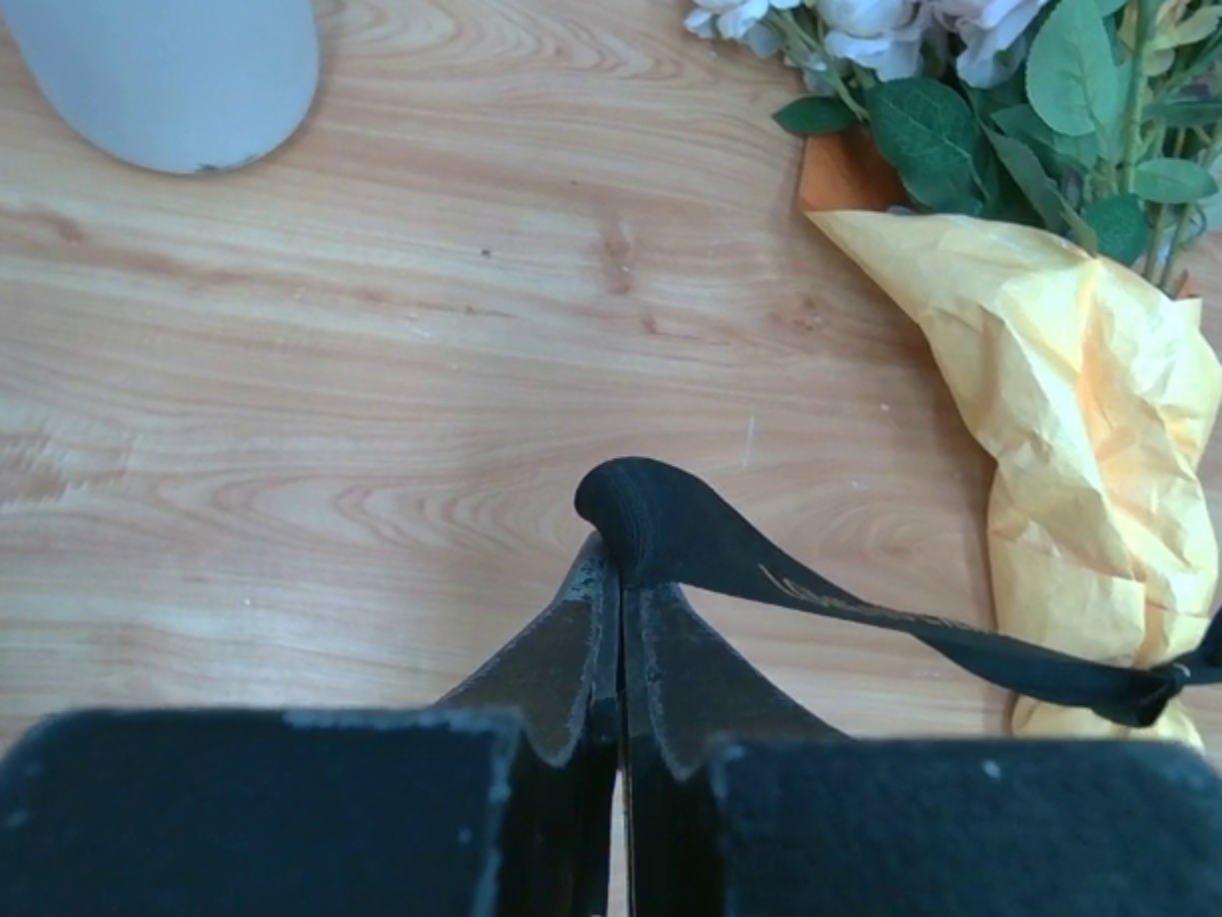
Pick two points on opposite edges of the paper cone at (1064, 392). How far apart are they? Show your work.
Physical size ≈ 18.8 cm
Edge pixels: (987, 222), (1183, 650)
Apparent size = √((1183 - 987)² + (650 - 222)²) = 471 px
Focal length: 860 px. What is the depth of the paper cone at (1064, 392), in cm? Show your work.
Depth = focal length × physical size / apparent size = 860 × 18.8 / 471 = 34.3 cm
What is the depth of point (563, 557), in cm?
34.3
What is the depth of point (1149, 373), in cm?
32.8
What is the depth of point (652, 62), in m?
0.39
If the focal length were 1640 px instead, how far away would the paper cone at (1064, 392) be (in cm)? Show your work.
Depth = focal length × physical size / apparent size = 1640 × 18.8 / 471 = 65.5 cm
